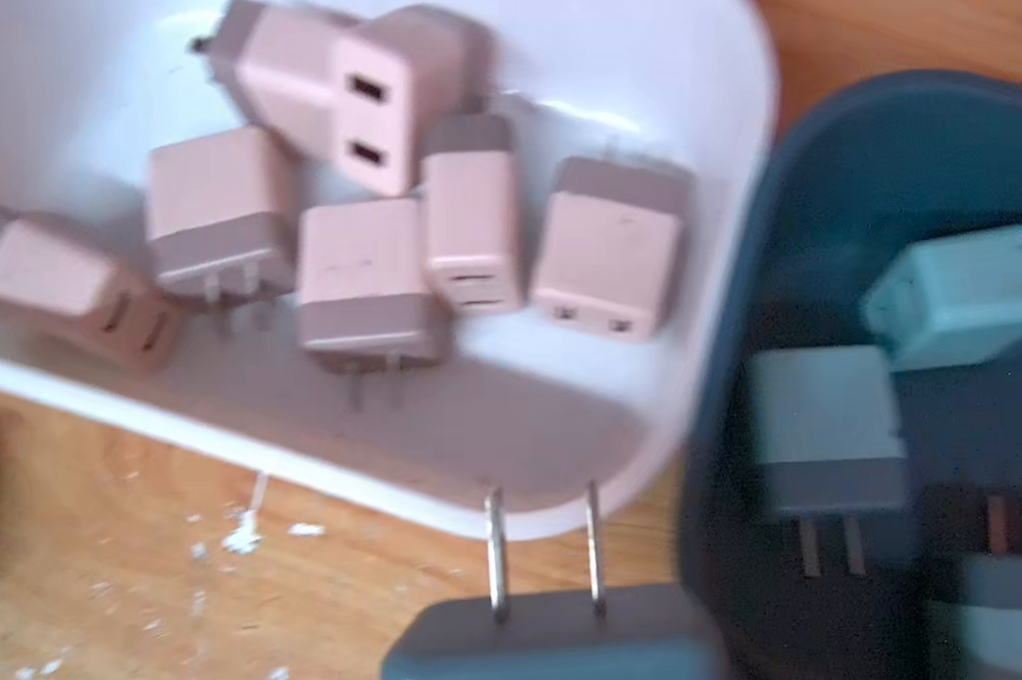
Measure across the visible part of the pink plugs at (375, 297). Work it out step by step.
Real span: about 4.1 cm
Edges: (296, 317), (428, 285)
Apparent span = sqrt((428 - 296)^2 + (317 - 285)^2) = 136 px
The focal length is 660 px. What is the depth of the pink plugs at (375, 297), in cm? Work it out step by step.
Distance = focal length * real span / apparent span = 660 * 4.1 / 136 = 19.9 cm
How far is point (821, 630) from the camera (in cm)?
20.2
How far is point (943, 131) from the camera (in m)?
0.174
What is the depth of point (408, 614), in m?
0.208
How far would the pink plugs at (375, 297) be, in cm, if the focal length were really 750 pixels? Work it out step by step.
Distance = focal length * real span / apparent span = 750 * 4.1 / 136 = 22.6 cm
